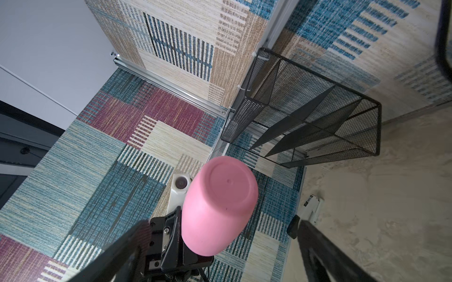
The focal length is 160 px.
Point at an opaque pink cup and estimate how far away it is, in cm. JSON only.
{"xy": [220, 201], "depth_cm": 13.8}
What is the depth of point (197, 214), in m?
0.147
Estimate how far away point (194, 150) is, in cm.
68.7
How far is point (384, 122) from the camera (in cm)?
43.2
